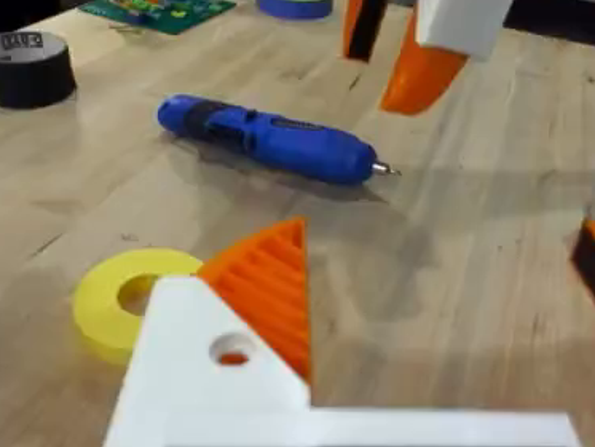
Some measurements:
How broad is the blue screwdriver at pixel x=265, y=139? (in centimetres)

roughly 4.6 centimetres

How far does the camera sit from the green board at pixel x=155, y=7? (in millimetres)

roughly 826 millimetres

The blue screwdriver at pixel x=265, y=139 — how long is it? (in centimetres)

roughly 21.9 centimetres

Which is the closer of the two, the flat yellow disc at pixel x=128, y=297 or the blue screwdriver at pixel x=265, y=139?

the flat yellow disc

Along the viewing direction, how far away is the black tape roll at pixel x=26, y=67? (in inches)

roughly 21.6 inches

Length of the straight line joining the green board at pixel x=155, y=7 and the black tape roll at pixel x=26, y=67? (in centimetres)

roughly 31.9 centimetres

